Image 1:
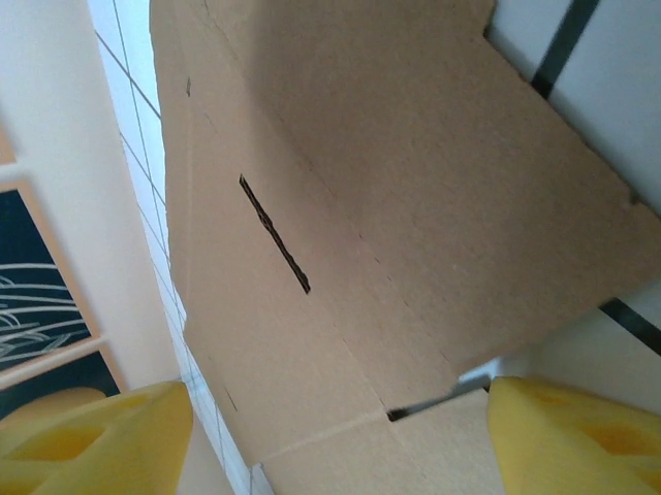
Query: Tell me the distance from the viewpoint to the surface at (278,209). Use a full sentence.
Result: The surface at (278,209) sits 166 mm from the camera.
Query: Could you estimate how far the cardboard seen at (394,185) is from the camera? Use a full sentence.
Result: Looking through the camera, the cardboard seen at (394,185) is about 104 mm away.
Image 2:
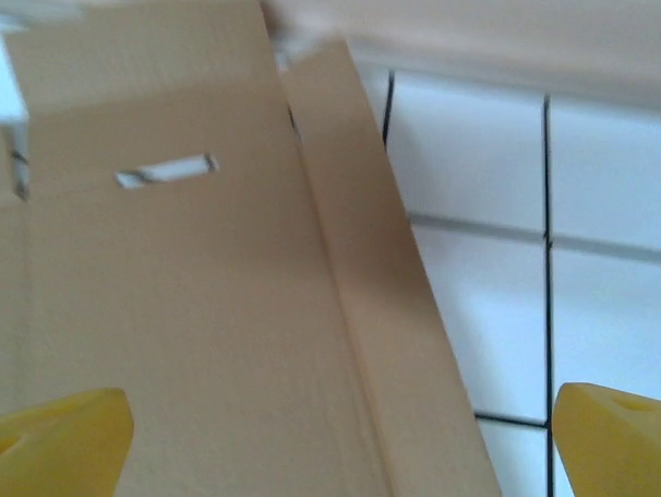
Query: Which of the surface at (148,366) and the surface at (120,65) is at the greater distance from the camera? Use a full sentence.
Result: In this photo, of the surface at (148,366) and the surface at (120,65), the more distant one is the surface at (120,65).
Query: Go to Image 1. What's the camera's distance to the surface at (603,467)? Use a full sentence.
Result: From where the picture was taken, the surface at (603,467) is about 56 mm away.
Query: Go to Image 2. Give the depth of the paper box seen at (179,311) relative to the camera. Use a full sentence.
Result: The paper box seen at (179,311) is at a depth of 225 mm.
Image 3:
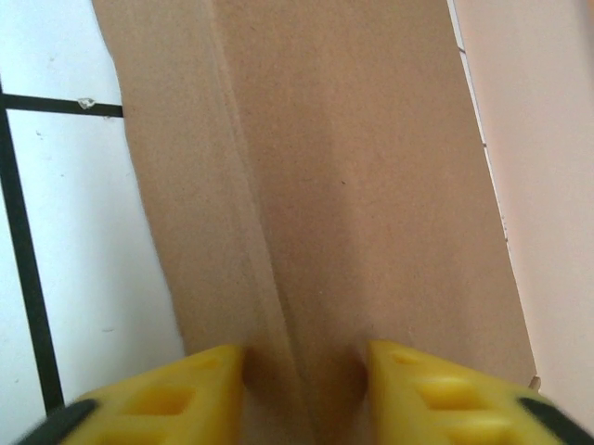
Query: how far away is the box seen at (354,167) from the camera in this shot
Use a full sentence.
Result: From the lens, the box seen at (354,167) is about 110 mm away.
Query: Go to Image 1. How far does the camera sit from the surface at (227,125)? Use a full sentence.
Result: From the look of it, the surface at (227,125) is 179 mm from the camera.
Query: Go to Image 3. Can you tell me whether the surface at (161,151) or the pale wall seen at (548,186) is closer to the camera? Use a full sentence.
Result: Comparing how far the surface at (161,151) and the pale wall seen at (548,186) are from the camera, the nearer is the surface at (161,151).
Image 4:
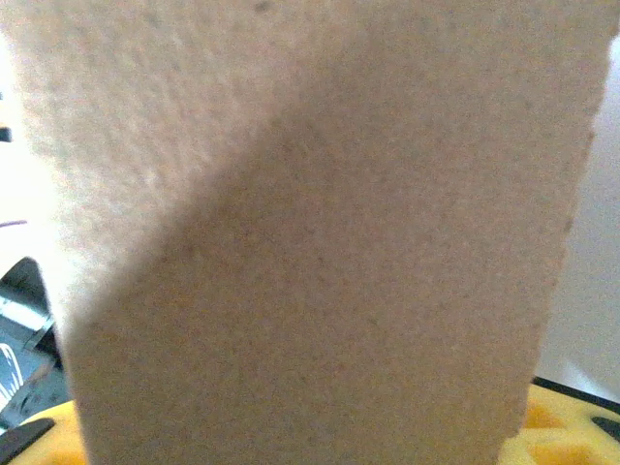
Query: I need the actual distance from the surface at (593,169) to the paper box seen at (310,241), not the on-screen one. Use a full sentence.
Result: The direct distance between the surface at (593,169) and the paper box seen at (310,241) works out to 75 mm.
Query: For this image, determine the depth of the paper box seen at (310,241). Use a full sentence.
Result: Seen from the camera, the paper box seen at (310,241) lies at a depth of 49 mm.
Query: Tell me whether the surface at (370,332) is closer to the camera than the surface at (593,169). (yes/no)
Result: Yes
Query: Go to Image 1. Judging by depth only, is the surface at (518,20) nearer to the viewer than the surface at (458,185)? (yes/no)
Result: Yes
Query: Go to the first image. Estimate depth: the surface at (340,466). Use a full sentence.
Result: The surface at (340,466) sits 213 mm from the camera.
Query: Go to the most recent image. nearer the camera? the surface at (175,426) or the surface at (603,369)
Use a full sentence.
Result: From the camera's viewpoint, the closer of the surface at (175,426) and the surface at (603,369) is the surface at (175,426).
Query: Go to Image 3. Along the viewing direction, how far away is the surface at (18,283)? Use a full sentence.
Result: The surface at (18,283) lies at roughly 86 mm from the camera.
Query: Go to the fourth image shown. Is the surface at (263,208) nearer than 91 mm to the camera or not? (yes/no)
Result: Yes
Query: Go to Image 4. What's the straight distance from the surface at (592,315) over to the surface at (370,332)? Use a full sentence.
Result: The direct distance between the surface at (592,315) and the surface at (370,332) works out to 70 mm.
